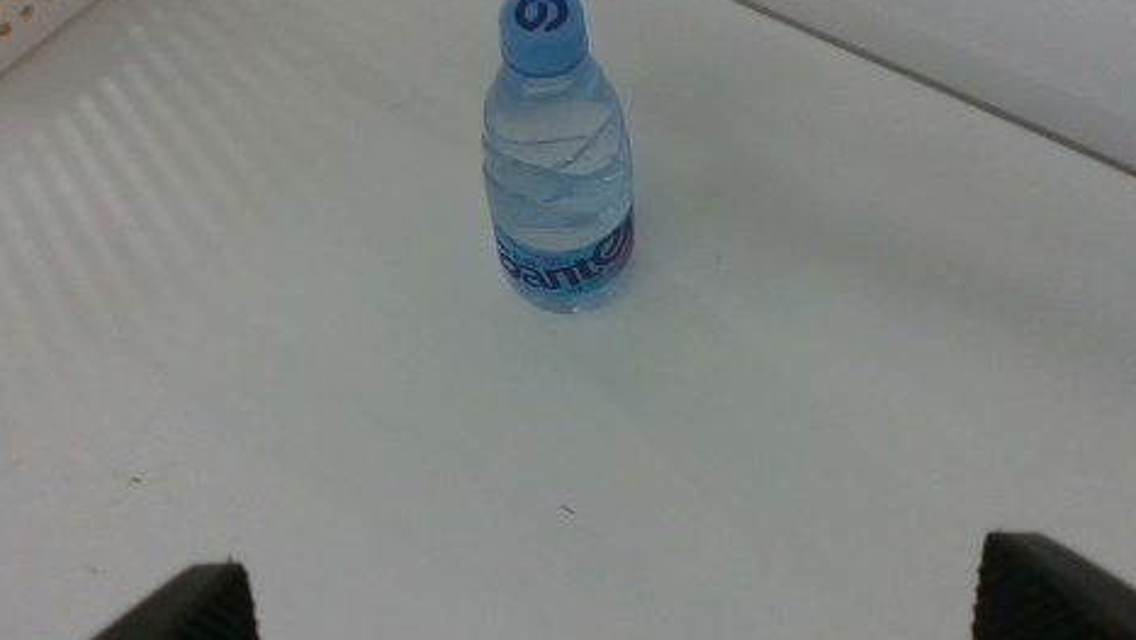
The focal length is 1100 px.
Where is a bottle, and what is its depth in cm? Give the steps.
Position in the image: (558, 142)
Endpoints: (485, 153), (628, 144)
Apparent span = √((628 - 485)² + (153 - 144)²) = 143 px
Real span ≈ 6.1 cm
Distance = focal length × real span / apparent span = 1100 × 6.1 / 143 = 46.9 cm
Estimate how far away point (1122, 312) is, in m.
0.520
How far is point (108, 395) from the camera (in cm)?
51.0
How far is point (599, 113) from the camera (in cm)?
44.4
